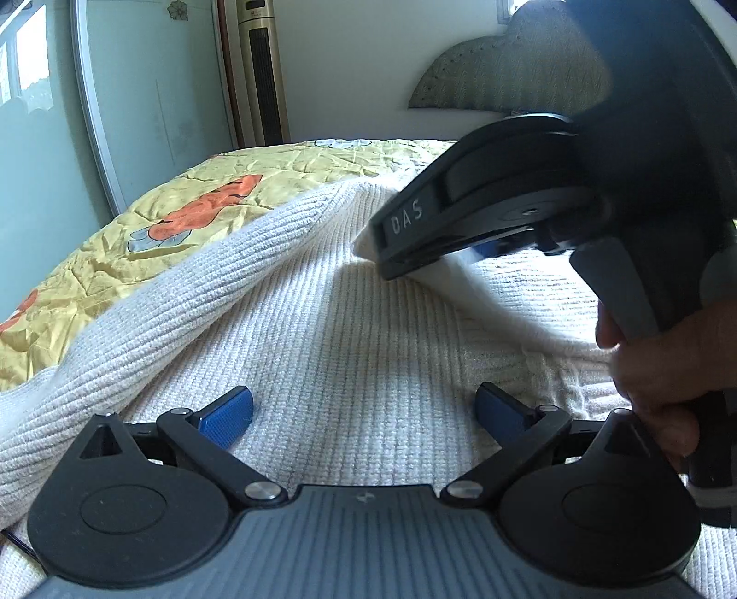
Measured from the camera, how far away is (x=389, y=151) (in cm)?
50.4

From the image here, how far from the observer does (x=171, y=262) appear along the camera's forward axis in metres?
0.27

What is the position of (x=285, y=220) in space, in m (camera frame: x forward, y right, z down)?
(0.217, -0.051, -0.056)

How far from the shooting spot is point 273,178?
1.410 feet

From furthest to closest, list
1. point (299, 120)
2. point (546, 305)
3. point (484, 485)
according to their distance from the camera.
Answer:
point (299, 120), point (546, 305), point (484, 485)

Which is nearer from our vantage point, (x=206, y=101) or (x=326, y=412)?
(x=326, y=412)

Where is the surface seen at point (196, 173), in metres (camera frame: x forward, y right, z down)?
(0.508, -0.285, -0.228)

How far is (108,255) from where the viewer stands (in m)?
0.29

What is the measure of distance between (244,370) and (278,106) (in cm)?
118.5

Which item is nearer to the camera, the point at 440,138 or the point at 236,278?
the point at 236,278

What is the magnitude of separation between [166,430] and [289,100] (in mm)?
1460

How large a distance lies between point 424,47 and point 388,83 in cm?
21.6

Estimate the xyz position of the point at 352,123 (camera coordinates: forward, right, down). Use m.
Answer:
(1.263, -0.047, -0.748)

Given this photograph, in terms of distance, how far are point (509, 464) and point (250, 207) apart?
341 millimetres

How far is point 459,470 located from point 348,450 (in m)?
0.04

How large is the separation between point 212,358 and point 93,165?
2.688 feet

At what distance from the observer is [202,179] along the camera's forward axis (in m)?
0.48

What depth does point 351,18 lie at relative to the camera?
988 mm

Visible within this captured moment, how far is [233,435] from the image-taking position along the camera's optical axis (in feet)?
0.40

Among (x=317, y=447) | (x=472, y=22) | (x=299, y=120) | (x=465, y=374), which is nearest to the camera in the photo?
(x=317, y=447)

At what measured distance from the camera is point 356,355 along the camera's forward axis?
0.17 m

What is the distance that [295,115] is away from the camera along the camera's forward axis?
1.25 meters

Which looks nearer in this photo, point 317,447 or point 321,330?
point 317,447
